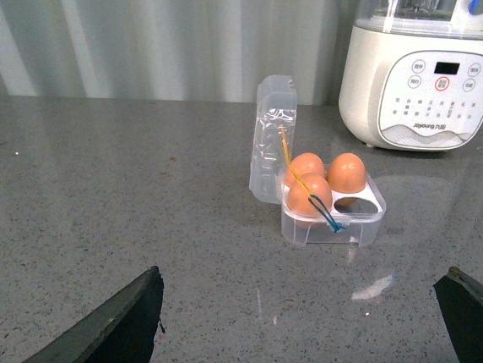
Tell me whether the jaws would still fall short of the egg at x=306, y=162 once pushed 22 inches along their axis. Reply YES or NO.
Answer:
NO.
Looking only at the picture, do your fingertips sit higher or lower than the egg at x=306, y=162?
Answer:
Lower.
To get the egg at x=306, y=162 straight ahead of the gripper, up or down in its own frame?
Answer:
Down.
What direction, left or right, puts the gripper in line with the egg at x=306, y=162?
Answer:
Right.
